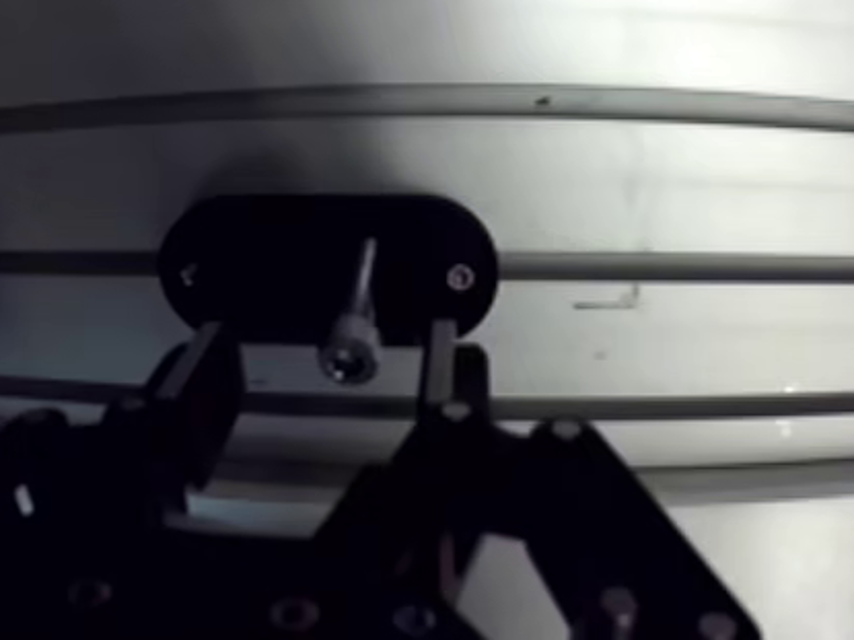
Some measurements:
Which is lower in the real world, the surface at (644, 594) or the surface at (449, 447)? surface at (449, 447)
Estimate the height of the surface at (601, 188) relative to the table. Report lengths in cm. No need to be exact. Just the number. 0
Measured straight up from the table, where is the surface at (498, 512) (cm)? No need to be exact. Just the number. 12
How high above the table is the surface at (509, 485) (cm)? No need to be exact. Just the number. 12
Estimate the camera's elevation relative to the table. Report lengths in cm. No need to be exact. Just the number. 22
